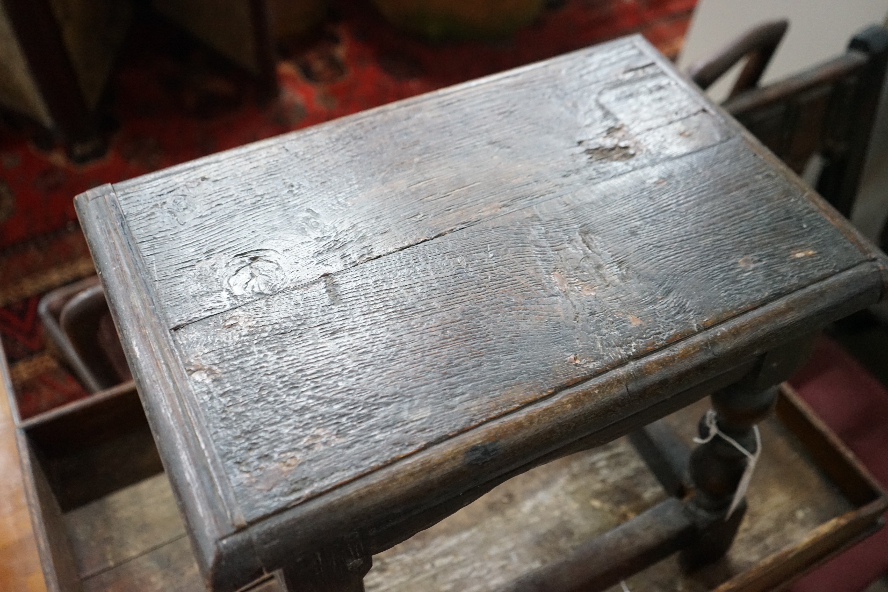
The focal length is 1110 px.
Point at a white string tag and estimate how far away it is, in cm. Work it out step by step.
Pixel: (736, 445)
Edge pixels: (713, 409), (745, 494)
Span in the image = √((745 − 713)² + (494 − 409)²) = 91 px
Actual span ≈ 7.0 cm
Distance = focal length × actual span / span in the image = 1110 × 7.0 / 91 = 85.4 cm
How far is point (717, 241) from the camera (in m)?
0.75
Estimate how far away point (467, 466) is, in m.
0.65
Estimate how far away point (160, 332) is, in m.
0.69
